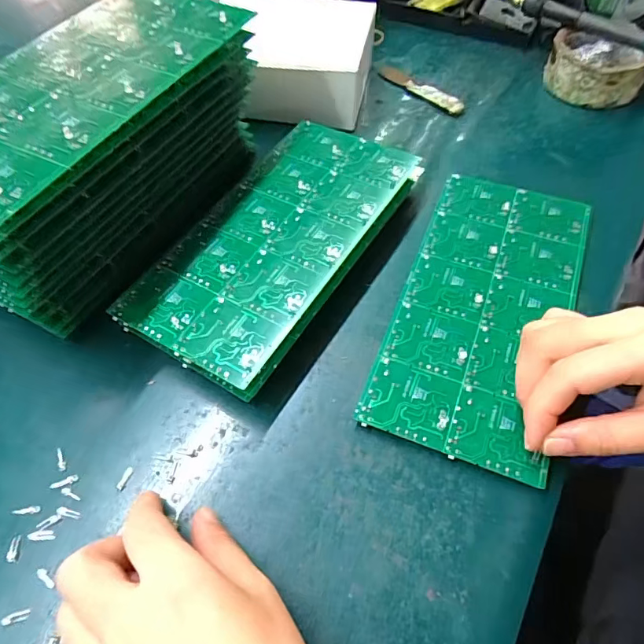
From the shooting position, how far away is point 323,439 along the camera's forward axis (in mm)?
267

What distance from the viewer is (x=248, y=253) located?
1.007 feet

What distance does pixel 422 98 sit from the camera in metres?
0.456

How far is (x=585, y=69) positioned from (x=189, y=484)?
18.29 inches

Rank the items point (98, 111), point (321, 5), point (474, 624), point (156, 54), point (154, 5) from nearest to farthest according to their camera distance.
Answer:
point (474, 624)
point (98, 111)
point (156, 54)
point (154, 5)
point (321, 5)

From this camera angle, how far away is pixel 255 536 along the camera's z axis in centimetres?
23.8

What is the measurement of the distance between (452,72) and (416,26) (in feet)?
0.311

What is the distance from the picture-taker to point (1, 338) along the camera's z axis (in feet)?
0.994

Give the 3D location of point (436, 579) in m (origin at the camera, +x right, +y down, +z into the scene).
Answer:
(0.056, 0.128, 0.225)

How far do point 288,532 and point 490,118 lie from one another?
39.7 cm

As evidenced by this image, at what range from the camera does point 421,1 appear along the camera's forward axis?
0.548m

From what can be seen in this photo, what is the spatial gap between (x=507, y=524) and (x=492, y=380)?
8.0 centimetres

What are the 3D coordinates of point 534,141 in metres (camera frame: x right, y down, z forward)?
(0.185, -0.156, 0.419)

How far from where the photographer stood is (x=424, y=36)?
0.529m

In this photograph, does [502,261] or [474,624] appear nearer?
[474,624]

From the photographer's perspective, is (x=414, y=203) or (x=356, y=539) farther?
(x=414, y=203)

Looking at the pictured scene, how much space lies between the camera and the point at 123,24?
309 millimetres

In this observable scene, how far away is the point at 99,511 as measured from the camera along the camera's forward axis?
24.4 cm

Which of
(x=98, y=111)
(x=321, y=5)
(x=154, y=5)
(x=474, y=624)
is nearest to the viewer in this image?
(x=474, y=624)

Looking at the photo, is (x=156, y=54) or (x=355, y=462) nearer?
(x=355, y=462)

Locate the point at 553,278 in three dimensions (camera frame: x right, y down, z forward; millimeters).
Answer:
(156, -29, 320)

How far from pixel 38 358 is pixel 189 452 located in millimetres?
125

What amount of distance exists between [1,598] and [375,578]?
0.610 ft
